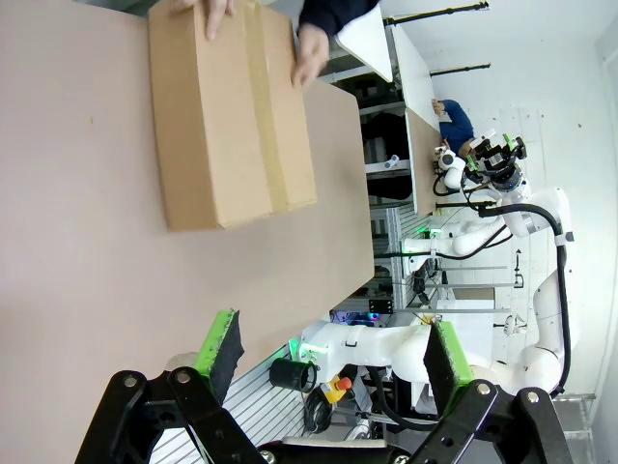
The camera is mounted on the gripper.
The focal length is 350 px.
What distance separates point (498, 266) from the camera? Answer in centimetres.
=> about 324.8 cm
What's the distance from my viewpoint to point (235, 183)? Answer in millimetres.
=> about 458 mm
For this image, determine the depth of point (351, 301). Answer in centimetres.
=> about 213.0 cm
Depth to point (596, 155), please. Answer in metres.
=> about 2.581 m
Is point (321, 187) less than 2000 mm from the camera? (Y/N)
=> Y
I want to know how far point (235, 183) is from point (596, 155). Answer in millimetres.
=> about 3712 mm
